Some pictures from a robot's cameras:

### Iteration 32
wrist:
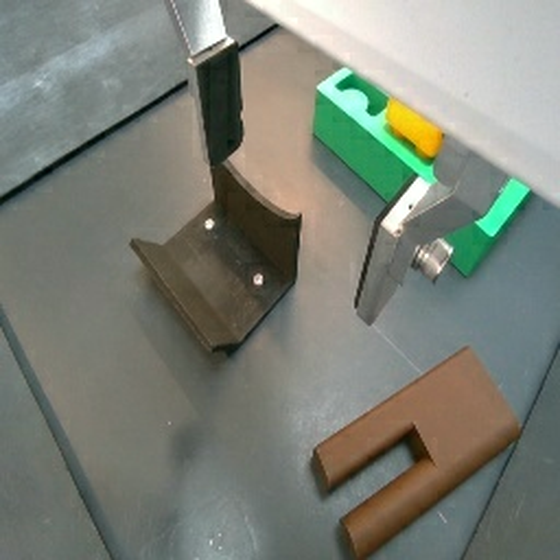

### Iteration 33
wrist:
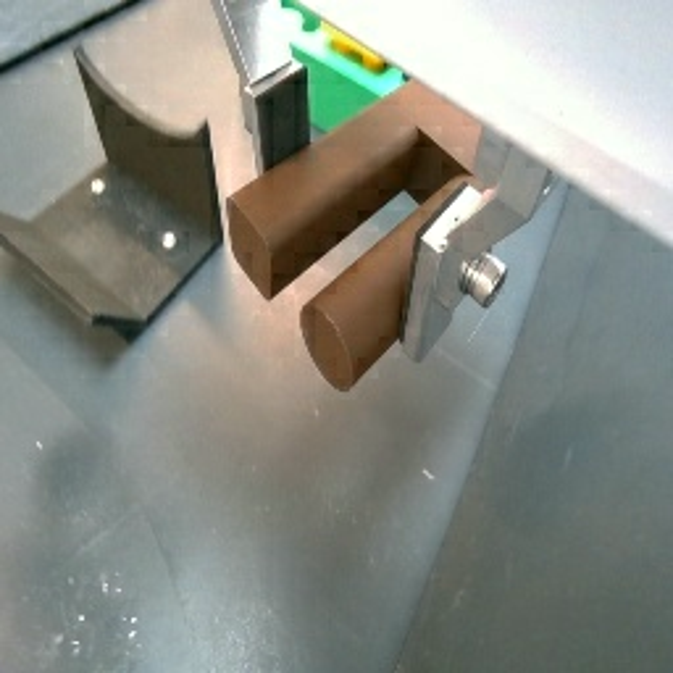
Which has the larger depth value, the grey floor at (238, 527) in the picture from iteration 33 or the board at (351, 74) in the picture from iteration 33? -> board
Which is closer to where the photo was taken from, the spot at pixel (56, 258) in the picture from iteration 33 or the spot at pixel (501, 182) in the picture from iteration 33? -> spot at pixel (501, 182) in the picture from iteration 33
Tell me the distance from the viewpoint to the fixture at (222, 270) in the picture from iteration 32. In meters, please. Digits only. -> 0.343
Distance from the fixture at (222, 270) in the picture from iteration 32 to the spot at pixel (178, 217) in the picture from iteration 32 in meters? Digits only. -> 0.080
